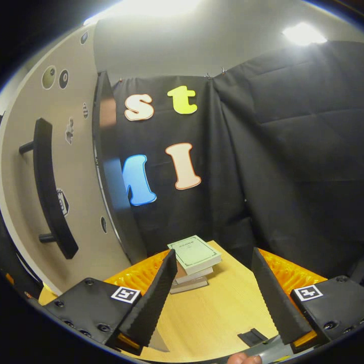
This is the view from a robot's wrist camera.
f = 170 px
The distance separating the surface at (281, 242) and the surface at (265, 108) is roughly 90.4 cm.
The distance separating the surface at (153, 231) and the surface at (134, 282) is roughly 87.9 cm.
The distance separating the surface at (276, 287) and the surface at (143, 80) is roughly 131.1 cm.
